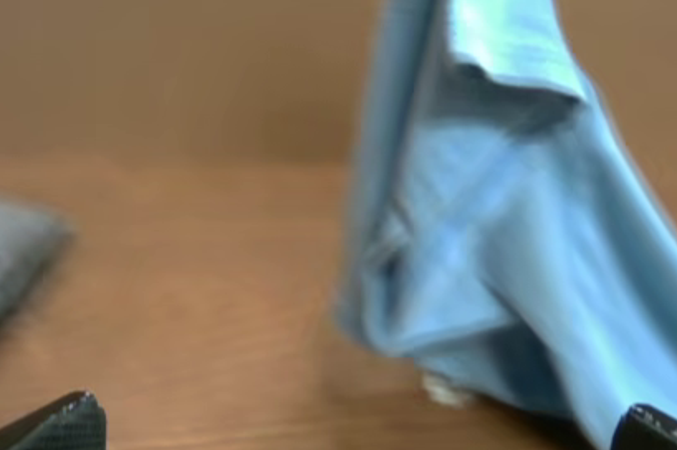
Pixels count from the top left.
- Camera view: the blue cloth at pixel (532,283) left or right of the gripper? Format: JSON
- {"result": "right"}
